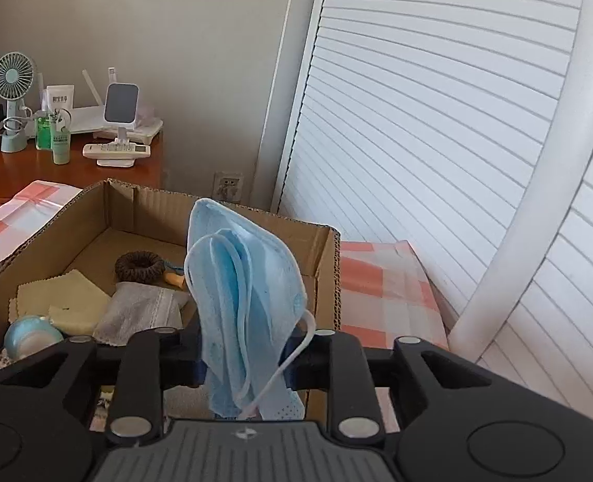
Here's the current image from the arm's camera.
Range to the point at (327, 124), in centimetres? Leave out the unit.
80.6
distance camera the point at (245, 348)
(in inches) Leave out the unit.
4.4
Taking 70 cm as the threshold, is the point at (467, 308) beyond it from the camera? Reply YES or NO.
NO
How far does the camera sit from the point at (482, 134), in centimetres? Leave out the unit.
40.5
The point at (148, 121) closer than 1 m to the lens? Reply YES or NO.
YES
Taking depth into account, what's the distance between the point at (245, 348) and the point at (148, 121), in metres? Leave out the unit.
0.830
